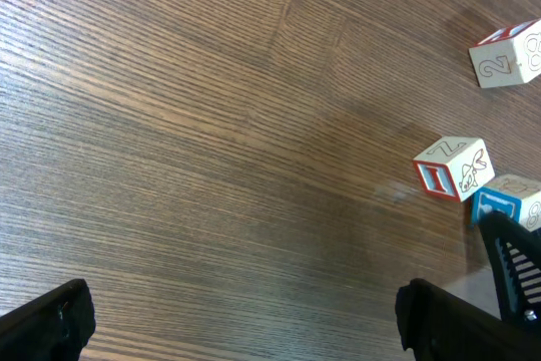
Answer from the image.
- gripper approach distance the pale wooden cube @ (453, 164): 111 mm
- the pale wooden cube @ (453, 164) lateral offset from jaws: right 125 mm
